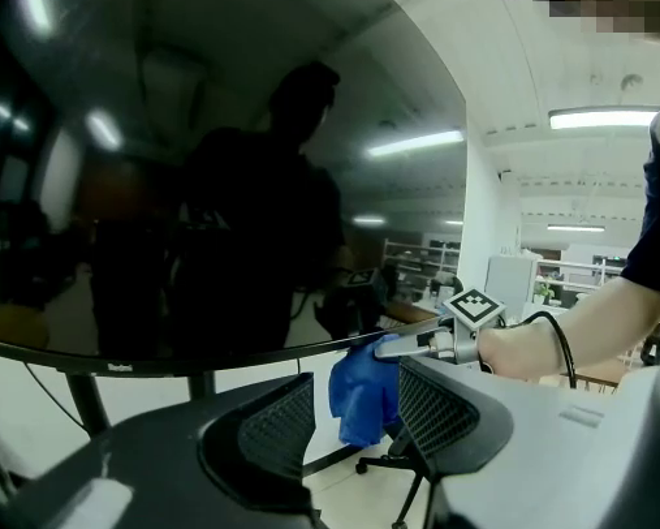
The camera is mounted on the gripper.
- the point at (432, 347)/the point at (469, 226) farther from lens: point at (469, 226)
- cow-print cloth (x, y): cow-print cloth not visible
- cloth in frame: YES
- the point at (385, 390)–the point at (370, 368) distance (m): 0.034
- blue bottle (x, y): not visible
